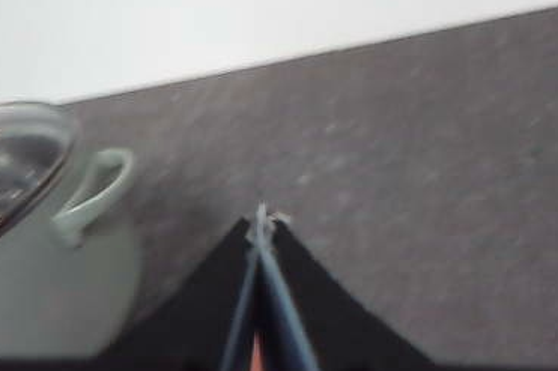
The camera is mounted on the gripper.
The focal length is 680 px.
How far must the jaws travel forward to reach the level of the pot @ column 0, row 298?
19.1 cm.
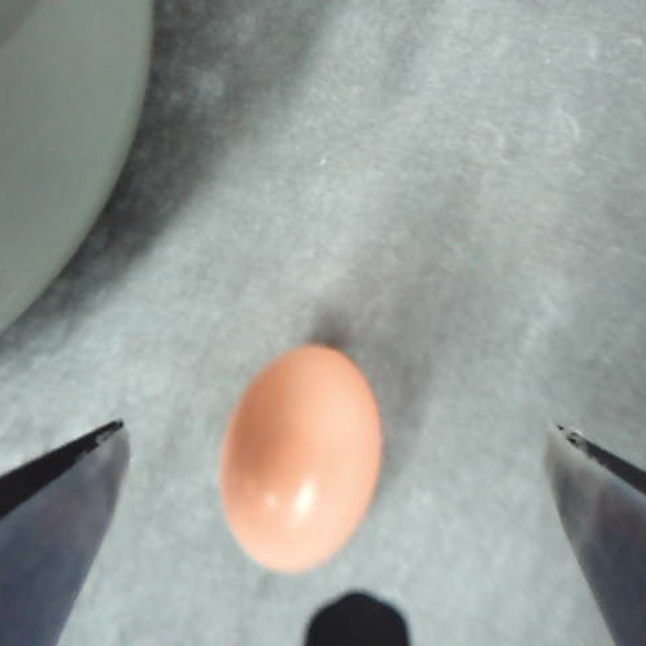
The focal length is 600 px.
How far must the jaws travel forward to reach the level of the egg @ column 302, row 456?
1.3 cm.
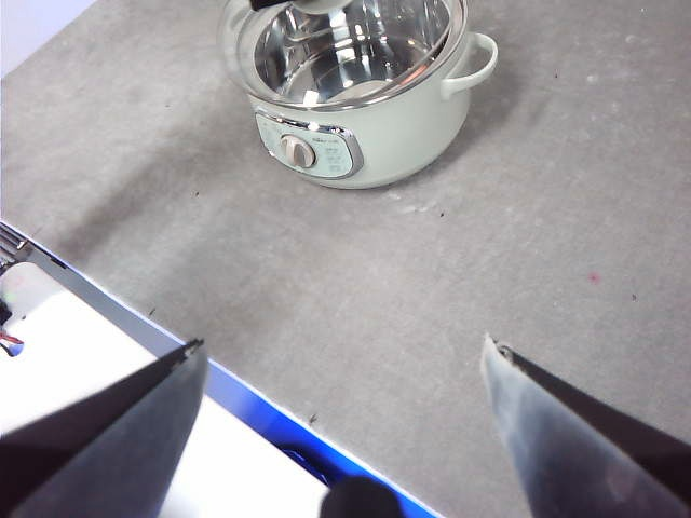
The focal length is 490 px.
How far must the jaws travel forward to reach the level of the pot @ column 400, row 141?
37.0 cm.
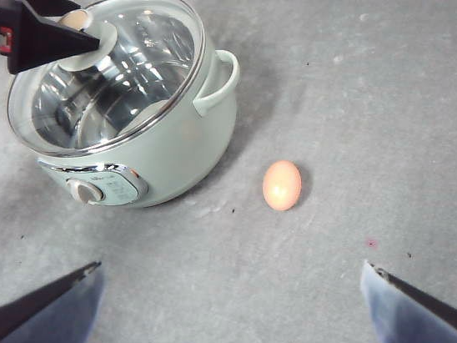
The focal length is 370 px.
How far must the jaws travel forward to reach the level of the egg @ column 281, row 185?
26.3 cm.
